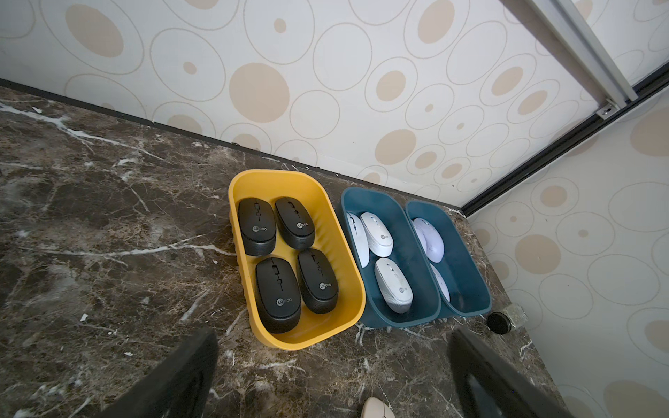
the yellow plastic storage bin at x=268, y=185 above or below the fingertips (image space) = above
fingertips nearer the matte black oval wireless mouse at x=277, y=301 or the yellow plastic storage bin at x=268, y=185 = the matte black oval wireless mouse
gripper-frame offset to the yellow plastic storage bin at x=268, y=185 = left: 4.2 inches, down: 2.2 inches, forward: 12.1 inches
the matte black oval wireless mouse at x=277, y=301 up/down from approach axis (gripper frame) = down: 5.9 inches
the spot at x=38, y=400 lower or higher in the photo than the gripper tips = lower
